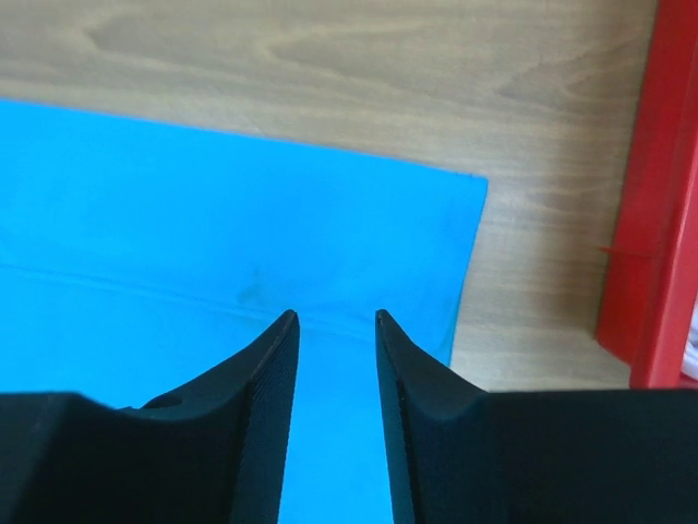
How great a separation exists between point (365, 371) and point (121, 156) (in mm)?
196

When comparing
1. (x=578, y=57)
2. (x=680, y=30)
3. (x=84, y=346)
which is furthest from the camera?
(x=84, y=346)

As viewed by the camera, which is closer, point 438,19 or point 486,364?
point 438,19

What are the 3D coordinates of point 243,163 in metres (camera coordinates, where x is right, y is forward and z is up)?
(-0.064, 0.252, 0.060)

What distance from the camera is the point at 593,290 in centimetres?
25.5

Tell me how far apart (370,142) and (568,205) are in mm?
122

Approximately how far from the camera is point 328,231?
255mm

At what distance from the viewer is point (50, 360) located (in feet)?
0.884

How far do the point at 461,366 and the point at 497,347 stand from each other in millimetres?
25

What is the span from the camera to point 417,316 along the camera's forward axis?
26.0 cm

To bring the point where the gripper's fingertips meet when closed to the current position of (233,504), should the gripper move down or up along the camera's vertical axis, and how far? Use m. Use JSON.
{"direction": "down", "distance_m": 0.020}

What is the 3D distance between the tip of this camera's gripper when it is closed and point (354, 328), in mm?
115

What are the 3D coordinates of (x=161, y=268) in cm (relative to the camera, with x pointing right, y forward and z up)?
(-11.6, 26.1, -0.2)

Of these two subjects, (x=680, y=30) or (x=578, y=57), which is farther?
(x=578, y=57)

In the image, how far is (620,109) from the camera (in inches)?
9.55

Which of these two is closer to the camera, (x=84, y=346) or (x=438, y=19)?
(x=438, y=19)

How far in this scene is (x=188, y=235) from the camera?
258 millimetres

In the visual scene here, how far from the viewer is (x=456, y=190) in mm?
250

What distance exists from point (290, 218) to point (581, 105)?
0.180 meters

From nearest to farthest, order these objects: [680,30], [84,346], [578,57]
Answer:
[680,30]
[578,57]
[84,346]

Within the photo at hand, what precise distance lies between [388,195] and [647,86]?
15.3 cm

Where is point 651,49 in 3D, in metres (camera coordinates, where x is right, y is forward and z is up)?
(0.166, 0.234, 0.119)

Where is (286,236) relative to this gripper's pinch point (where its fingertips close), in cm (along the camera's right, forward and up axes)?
(-3.3, 10.7, 3.6)

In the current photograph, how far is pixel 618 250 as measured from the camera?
236 millimetres

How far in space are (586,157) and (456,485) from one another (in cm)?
25.1

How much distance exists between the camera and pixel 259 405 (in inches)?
3.28

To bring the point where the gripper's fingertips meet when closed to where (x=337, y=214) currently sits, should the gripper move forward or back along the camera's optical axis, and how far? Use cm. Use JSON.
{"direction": "forward", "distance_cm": 10.5}
